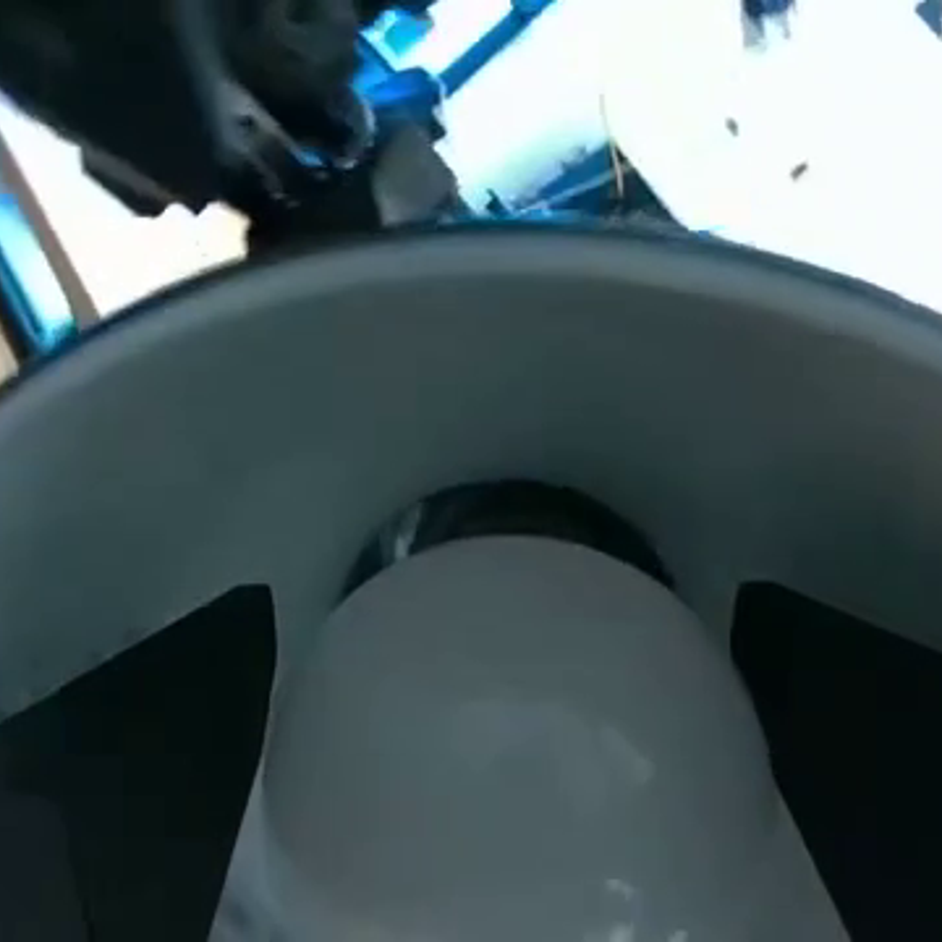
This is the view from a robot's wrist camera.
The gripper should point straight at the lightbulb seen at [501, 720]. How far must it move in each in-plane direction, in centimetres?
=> 0.3 cm left and 0.2 cm down to line up with the lightbulb seen at [501, 720].
